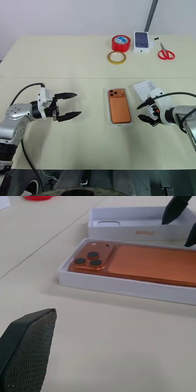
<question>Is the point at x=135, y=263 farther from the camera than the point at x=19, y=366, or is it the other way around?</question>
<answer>point at x=135, y=263</answer>
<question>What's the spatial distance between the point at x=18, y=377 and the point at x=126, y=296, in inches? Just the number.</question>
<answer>7.2</answer>
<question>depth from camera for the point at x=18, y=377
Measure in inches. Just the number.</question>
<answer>2.6</answer>
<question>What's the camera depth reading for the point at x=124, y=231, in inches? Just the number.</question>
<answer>13.5</answer>
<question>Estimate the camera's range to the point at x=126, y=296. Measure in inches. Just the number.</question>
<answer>9.4</answer>
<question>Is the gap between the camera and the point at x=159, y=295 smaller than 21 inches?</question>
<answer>yes</answer>
